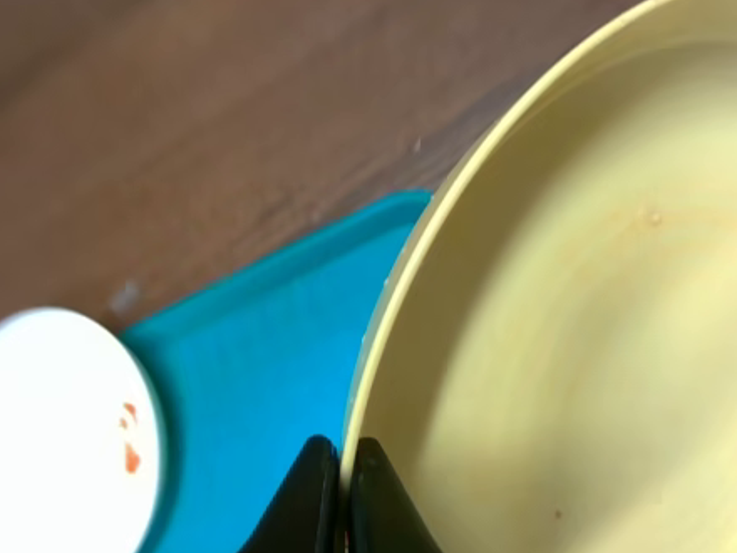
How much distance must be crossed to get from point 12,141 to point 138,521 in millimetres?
381

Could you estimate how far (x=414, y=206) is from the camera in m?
0.318

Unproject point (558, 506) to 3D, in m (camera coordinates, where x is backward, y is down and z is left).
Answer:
(-0.127, 0.053, -0.043)

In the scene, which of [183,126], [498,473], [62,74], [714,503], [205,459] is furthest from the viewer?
[62,74]

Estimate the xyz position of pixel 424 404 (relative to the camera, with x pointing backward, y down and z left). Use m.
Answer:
(-0.106, 0.025, -0.011)

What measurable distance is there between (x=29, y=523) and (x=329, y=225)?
29.4 cm

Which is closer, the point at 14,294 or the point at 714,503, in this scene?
the point at 714,503

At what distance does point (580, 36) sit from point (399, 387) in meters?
0.283

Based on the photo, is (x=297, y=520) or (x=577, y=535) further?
(x=577, y=535)

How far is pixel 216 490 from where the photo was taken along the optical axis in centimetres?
32.3

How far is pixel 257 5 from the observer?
16.39 inches

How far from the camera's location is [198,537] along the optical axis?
32.0 centimetres

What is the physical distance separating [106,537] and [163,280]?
0.172 m

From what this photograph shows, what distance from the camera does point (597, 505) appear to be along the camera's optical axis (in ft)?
0.432

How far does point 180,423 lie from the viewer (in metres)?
0.346

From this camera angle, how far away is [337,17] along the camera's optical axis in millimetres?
383

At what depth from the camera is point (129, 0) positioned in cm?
46.4

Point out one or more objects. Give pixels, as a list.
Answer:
- pale yellow plate (608,287)
